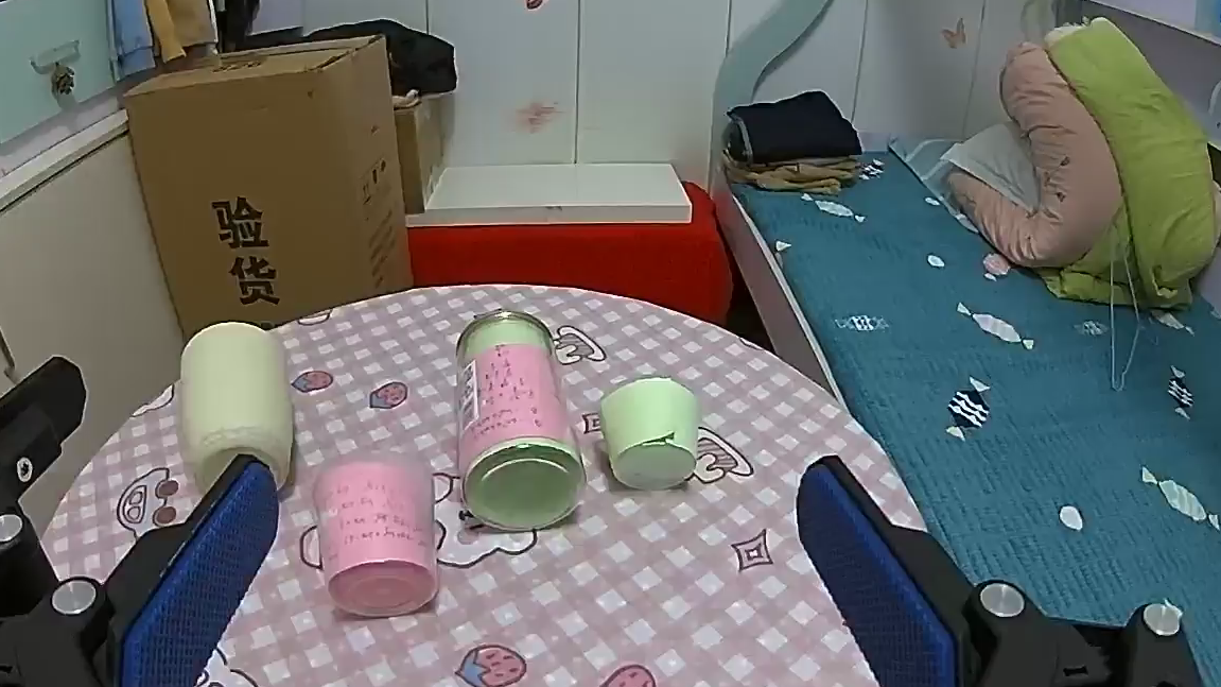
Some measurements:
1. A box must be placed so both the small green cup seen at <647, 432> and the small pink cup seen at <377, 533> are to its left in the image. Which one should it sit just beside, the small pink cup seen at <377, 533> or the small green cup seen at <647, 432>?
The small green cup.
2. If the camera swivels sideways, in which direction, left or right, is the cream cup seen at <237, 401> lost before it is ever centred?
Right.
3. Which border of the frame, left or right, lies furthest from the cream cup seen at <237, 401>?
Right.
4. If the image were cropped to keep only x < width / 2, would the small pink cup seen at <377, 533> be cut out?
No.
